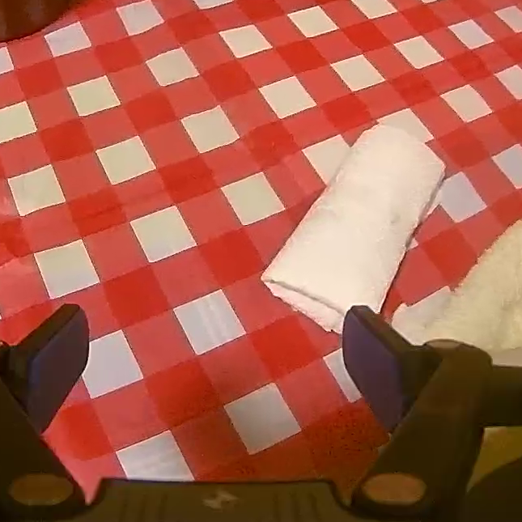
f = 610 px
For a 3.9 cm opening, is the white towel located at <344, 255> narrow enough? No.
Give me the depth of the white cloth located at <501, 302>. 26.5 cm or so.
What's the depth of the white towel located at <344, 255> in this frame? I'd estimate 29.4 cm.
